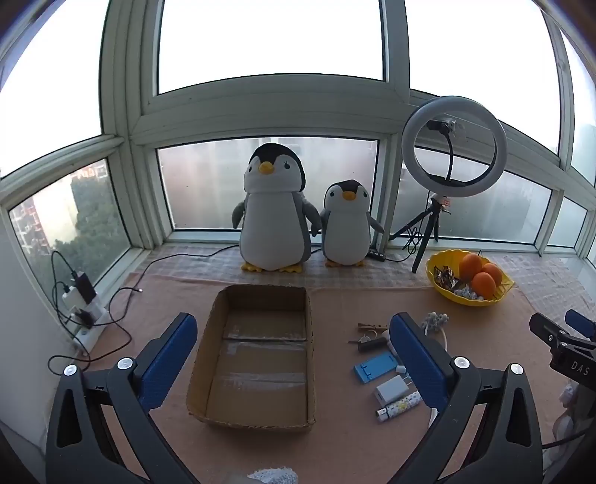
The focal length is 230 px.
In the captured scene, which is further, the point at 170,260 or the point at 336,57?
the point at 170,260

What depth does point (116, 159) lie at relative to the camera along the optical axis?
18.52 inches

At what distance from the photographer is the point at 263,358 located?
0.36 m

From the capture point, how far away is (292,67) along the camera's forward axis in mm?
413

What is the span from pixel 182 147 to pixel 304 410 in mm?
681

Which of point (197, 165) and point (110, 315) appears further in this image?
point (197, 165)

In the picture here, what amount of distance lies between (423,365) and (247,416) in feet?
1.00

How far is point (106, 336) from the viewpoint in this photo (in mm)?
357

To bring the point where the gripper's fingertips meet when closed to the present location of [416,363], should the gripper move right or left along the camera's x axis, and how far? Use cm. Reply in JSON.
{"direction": "right", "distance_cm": 5.2}

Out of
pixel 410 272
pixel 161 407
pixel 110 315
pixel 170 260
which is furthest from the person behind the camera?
pixel 170 260

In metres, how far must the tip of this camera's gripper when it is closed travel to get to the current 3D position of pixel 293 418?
0.25

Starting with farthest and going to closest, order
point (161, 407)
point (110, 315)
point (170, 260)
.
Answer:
point (170, 260) > point (110, 315) > point (161, 407)

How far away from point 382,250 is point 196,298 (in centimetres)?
51.6

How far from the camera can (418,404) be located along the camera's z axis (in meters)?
0.27

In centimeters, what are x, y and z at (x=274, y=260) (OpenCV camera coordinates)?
(-4.6, 2.8, 55.2)

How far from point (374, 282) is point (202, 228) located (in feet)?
1.78

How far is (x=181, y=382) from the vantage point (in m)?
0.31

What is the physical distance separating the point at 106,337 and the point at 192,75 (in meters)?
0.66

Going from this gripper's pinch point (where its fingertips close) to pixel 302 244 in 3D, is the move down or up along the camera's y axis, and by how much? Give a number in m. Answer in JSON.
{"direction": "up", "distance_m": 0.044}

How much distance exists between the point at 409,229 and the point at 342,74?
1.480 ft

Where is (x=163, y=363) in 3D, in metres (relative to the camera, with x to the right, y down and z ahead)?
(-0.051, 0.045, 0.071)

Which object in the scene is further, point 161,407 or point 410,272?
point 410,272

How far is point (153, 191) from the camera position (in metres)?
0.59

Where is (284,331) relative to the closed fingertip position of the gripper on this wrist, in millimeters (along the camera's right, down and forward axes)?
(-17, 120, 276)

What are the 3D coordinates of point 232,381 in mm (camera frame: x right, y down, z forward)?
(-99, 215, 318)

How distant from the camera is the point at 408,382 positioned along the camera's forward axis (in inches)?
11.99

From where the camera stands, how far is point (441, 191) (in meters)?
0.46
